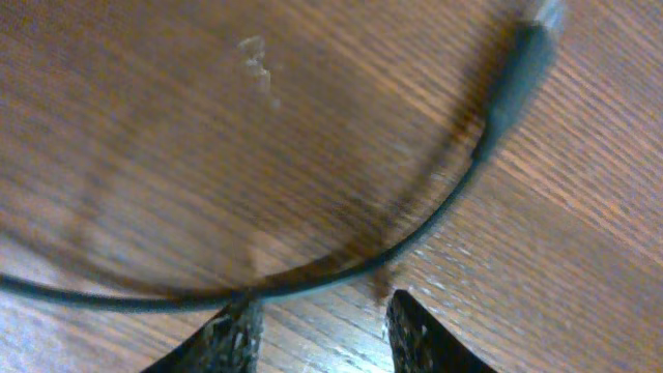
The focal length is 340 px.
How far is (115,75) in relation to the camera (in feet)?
0.31

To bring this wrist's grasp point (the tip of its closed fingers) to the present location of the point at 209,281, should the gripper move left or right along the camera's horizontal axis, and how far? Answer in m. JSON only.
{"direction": "left", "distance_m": 0.037}

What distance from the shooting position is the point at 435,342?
6.4 cm

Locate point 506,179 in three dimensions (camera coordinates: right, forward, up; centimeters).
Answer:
(5.7, 11.1, 0.2)

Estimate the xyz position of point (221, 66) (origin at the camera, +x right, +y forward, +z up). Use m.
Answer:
(-0.032, 0.097, 0.035)

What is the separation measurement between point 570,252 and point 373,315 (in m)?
0.07

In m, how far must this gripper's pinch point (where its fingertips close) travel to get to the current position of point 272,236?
0.03

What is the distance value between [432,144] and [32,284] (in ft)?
0.42

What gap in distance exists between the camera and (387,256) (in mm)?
109

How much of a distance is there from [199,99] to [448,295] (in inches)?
3.97

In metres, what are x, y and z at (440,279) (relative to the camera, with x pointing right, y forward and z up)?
(0.036, 0.112, -0.031)

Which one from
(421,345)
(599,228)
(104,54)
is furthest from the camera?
(599,228)

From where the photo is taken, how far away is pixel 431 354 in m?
0.06

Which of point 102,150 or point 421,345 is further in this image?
point 102,150

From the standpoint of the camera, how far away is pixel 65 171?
0.315 ft

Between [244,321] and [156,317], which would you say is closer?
[244,321]

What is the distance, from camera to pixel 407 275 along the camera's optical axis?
11.1 centimetres

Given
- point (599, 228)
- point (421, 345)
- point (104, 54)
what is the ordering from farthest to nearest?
point (599, 228) → point (104, 54) → point (421, 345)

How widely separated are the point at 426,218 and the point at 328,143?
40 mm

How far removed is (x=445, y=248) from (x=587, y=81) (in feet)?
0.24

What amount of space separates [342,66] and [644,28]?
0.333 feet

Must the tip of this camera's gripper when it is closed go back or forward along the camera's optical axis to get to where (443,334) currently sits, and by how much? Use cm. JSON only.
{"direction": "back", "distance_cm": 2.8}

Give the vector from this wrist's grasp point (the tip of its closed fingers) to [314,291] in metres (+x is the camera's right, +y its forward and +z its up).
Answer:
(-0.005, 0.012, 0.000)

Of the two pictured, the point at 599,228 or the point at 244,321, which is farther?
the point at 599,228

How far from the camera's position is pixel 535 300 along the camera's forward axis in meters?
0.12

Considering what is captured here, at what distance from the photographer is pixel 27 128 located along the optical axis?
0.09 metres

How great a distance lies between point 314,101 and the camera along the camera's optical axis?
10.1 cm
